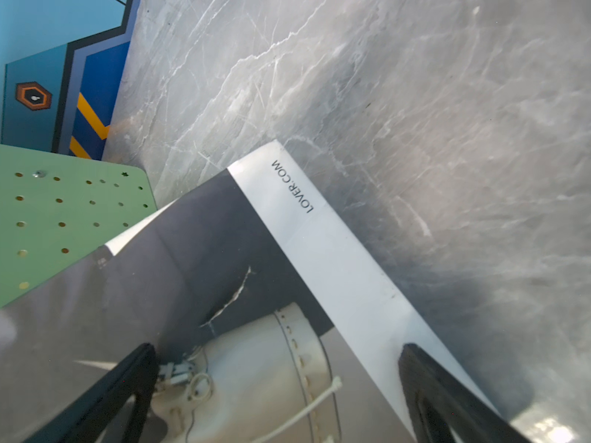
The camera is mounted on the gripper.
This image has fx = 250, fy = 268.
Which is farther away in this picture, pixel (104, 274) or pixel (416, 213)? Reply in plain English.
The more distant is pixel (416, 213).

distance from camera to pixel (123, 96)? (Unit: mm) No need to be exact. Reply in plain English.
Roughly 418 mm.

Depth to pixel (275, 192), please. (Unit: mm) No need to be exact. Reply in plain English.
The depth is 128 mm.

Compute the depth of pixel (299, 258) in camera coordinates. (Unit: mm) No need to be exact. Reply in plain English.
Maybe 113 mm.

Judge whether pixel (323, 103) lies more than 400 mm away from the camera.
No

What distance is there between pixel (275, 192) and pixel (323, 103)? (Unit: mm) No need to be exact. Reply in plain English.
I'd say 91 mm.

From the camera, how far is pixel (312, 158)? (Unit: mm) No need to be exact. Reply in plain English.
Pixel (312, 158) sits about 187 mm away.

